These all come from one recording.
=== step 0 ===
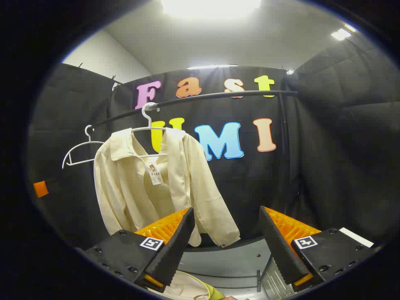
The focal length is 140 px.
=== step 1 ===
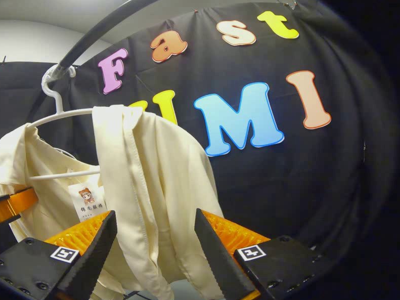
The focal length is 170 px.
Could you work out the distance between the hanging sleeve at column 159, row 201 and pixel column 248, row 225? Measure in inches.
28.8 inches

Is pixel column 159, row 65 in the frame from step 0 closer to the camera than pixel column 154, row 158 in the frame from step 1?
No

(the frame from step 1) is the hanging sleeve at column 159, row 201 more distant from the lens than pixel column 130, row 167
Yes

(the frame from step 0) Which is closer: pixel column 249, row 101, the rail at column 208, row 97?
The rail at column 208, row 97

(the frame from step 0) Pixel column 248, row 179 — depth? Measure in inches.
38.1 inches

